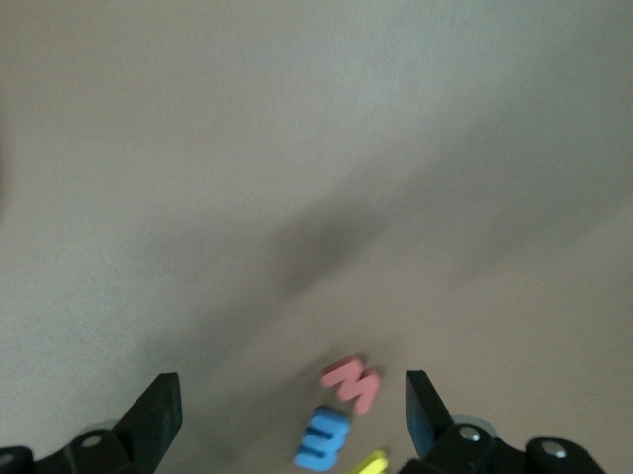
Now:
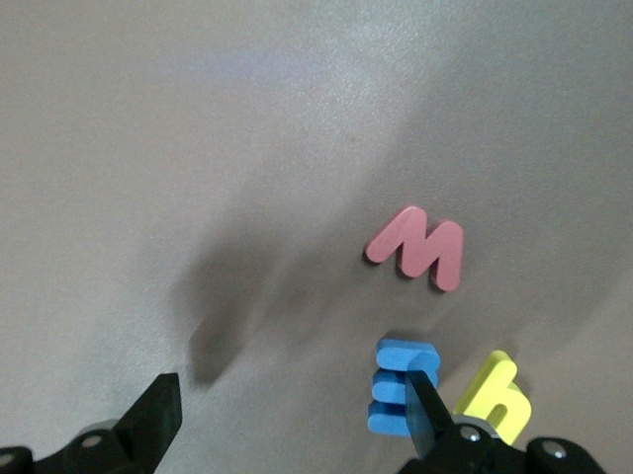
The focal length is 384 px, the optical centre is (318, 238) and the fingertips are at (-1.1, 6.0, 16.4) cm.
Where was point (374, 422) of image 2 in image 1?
[298, 458]
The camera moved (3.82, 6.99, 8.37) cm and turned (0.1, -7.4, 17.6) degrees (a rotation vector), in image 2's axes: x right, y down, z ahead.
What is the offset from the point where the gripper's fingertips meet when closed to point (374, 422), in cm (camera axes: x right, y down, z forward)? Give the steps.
In image 1: (298, 458)
Lens distortion: small
Corrected for the turn = (298, 458) rotated by (-0.1, 7.4, -17.6) degrees = (416, 450)
Parallax in x = 416 − 374 = 42 px
Pixels from centre = 416 − 318 = 98 px
Depth = (focal length × move right − pixels from centre × move ahead) / parallax = (384 × 3.82 − 98 × 8.37) / 42 = (1466.88 − 820.26) / 42 = 646.62 / 42 = 15.4 cm
Right of the camera = (x − centre x) × depth / focal length = (374 − 318) × 15.4 / 384 = 2.2 cm
Down from the camera = (y − centre y) × depth / focal length = (422 − 238) × 15.4 / 384 = 7.4 cm
Offset = (right, down, depth) − fingertips = (2.2, 7.4, 15.4) − (-1.1, 6.0, 16.4) = (3.3, 1.4, -1.0) cm
Between the fingers? maybe
